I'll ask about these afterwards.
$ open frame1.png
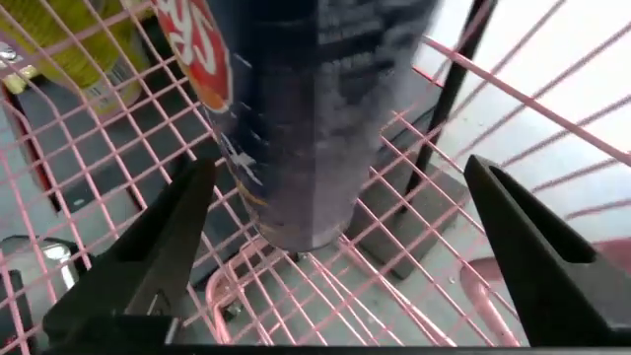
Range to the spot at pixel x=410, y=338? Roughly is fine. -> around 69 cm
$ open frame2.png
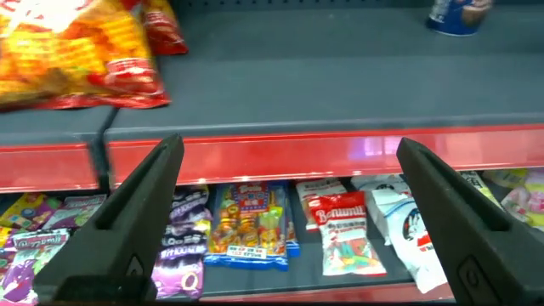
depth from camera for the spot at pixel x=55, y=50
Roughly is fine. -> around 22 cm
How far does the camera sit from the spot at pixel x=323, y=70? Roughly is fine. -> around 30 cm
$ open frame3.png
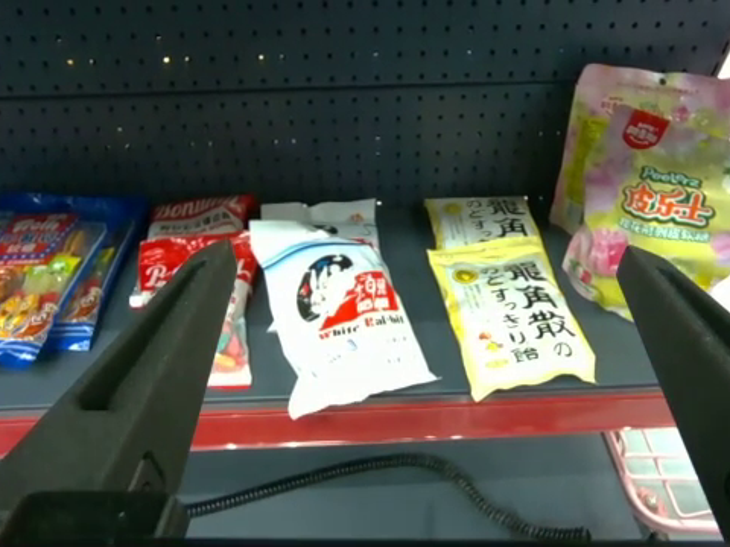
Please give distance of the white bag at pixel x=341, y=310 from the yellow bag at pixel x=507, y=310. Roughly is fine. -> around 17 cm
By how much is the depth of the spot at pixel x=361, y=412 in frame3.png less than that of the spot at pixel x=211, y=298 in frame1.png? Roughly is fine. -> 17 cm
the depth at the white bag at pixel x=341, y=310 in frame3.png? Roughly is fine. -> around 47 cm
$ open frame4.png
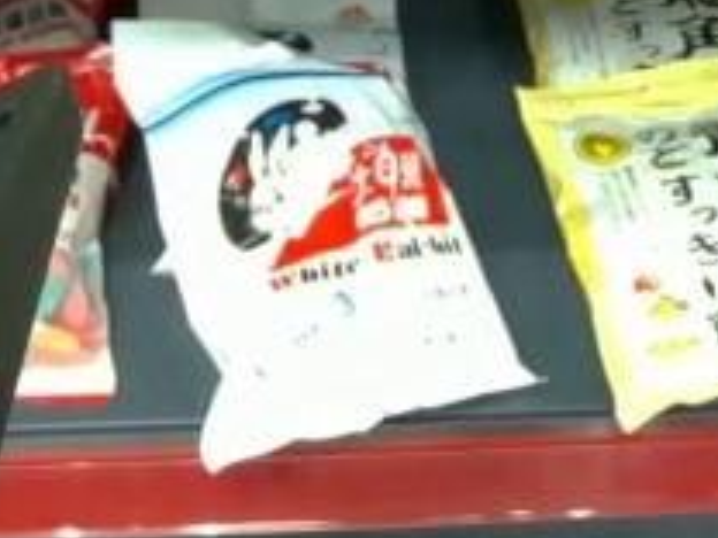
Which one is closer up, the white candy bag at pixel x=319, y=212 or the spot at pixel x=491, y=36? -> the white candy bag at pixel x=319, y=212
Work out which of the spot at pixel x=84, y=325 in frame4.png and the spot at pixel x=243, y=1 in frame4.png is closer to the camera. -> the spot at pixel x=84, y=325 in frame4.png
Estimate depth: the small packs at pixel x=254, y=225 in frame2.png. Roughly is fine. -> around 57 cm
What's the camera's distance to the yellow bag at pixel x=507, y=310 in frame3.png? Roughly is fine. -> around 49 cm
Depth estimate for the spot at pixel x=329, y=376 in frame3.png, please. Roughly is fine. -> around 43 cm
